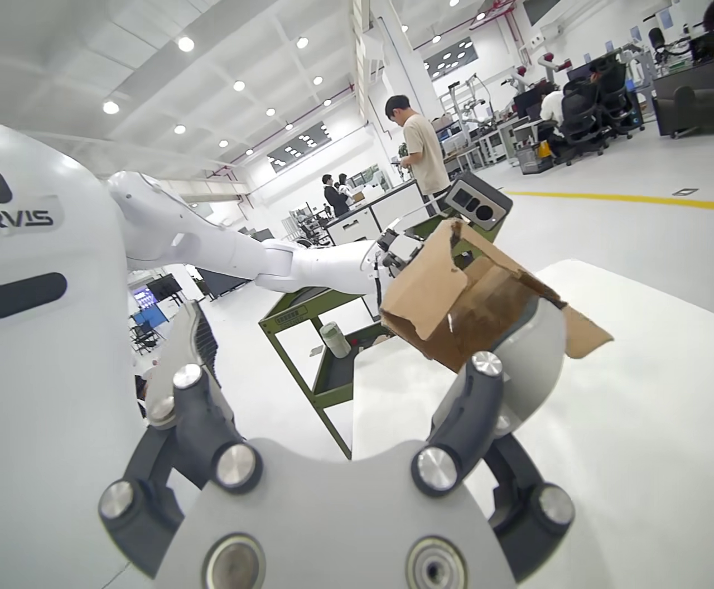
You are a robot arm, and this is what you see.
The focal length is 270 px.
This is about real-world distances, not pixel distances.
Operator: Now find how far the point at column 300, row 333 is from the point at column 618, row 343. No need to be exact.
Robot: 8 ft.
Operator: Now find how far the point at column 562, row 120 is from the point at column 568, row 230. No need to be exact.
Robot: 8 ft.
Operator: Now find how far the point at column 93, row 184 is from the point at column 605, row 64. No need to be exact.
Robot: 17 ft.
Operator: Say the depth of the point at column 562, row 120. No need to be exact.
Robot: 10 ft.
Operator: The point at column 605, row 64 nearer to the lens than the point at column 93, row 184?
Robot: No.
Operator: Of the two, the point at column 478, row 19 and the point at column 300, row 333, which is closest to the camera?
Robot: The point at column 300, row 333.
Operator: Could you estimate how far the point at column 568, row 230 is from the camera? No need to be exact.
Robot: 7 ft.
